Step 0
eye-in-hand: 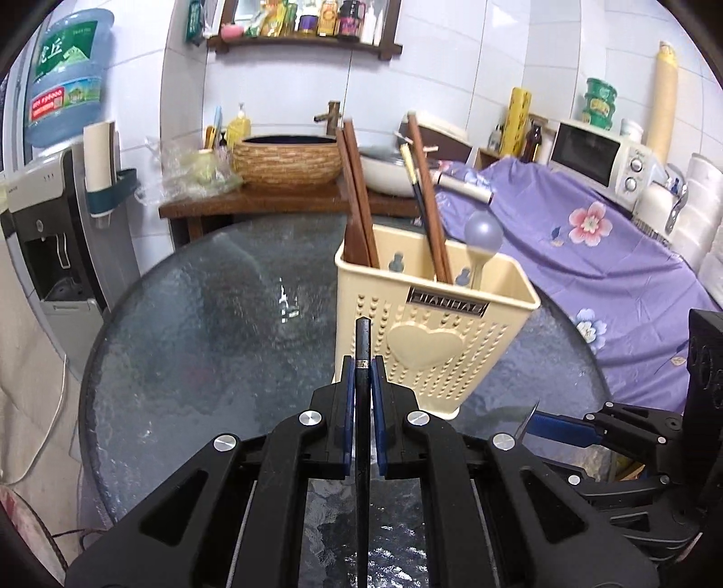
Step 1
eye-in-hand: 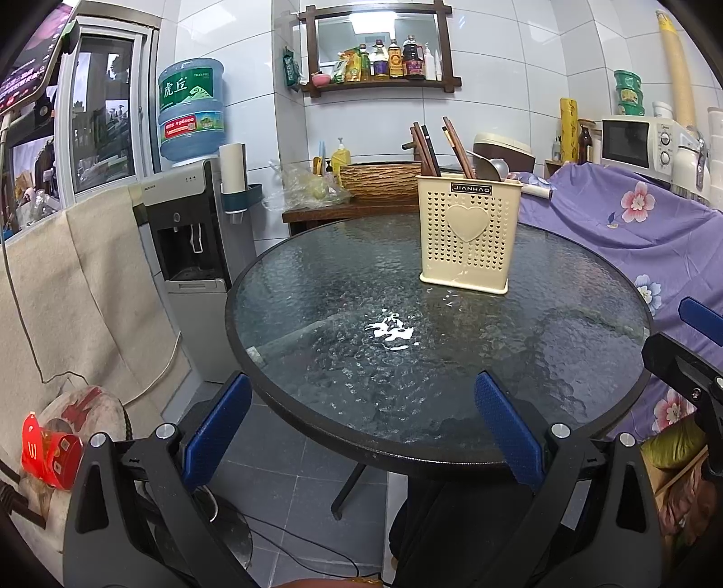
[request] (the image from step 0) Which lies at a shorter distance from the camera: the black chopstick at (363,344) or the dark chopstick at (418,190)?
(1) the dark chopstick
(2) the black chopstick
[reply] (2) the black chopstick
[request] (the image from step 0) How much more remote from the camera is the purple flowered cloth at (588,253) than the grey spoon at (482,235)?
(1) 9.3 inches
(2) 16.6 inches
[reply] (2) 16.6 inches
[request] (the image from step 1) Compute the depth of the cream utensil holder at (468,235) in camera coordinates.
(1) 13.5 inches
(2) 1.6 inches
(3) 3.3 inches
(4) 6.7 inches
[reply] (1) 13.5 inches
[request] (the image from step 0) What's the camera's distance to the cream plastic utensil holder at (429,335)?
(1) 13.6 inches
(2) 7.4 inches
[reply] (2) 7.4 inches
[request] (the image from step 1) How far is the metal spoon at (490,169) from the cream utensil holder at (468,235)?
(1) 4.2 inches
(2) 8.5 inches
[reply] (1) 4.2 inches
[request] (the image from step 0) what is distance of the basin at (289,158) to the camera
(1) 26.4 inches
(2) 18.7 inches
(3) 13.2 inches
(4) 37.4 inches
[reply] (1) 26.4 inches
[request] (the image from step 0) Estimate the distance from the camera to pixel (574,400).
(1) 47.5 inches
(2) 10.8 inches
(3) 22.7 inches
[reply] (2) 10.8 inches
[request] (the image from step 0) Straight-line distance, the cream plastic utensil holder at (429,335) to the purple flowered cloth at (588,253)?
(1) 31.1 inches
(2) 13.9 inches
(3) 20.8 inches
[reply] (1) 31.1 inches
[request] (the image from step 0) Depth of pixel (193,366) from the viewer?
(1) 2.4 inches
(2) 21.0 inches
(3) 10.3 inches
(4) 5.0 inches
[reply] (3) 10.3 inches
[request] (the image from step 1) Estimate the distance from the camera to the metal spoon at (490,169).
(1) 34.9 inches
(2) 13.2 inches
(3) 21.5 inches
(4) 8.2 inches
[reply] (2) 13.2 inches
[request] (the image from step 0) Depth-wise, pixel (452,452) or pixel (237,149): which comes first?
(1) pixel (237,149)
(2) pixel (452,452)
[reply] (2) pixel (452,452)
